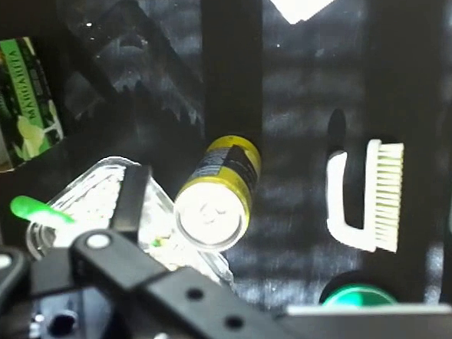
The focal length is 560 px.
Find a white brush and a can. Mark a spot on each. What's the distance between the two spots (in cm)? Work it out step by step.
White brush: at (376, 237), depth ≈ 51.7 cm
Can: at (212, 206), depth ≈ 41.9 cm
Gap across the image ≈ 15.8 cm
Depth gap = 51.7 - 41.9 = 9.8 cm
Total distance = sqrt(gap across the image^2 + depth gap^2) = sqrt(15.8^2 + 9.8^2) = 18.6 cm
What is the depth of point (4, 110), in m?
0.492
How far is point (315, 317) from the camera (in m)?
0.093
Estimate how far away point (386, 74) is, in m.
0.513
